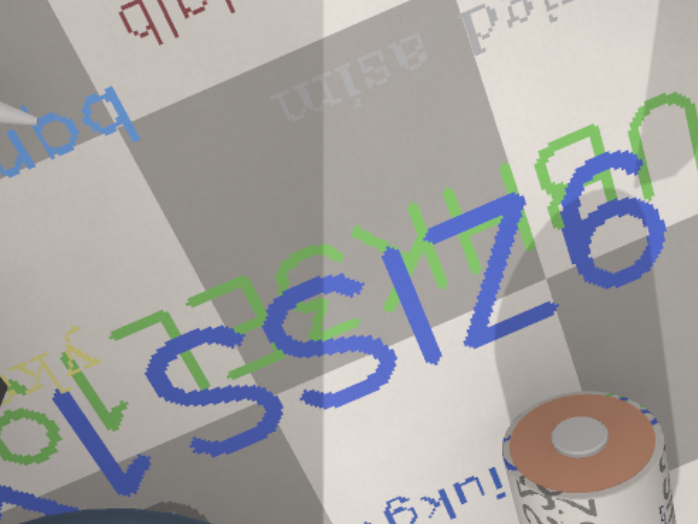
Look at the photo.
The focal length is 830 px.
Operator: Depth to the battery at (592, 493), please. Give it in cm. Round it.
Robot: 13 centimeters
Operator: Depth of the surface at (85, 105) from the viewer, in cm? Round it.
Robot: 11 centimeters
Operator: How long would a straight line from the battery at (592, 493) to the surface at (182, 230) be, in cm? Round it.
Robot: 7 centimeters
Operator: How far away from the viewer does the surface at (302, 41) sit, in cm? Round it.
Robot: 12 centimeters
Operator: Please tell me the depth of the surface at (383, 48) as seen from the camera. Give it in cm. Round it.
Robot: 12 centimeters
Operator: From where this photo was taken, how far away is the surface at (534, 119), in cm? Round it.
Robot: 13 centimeters
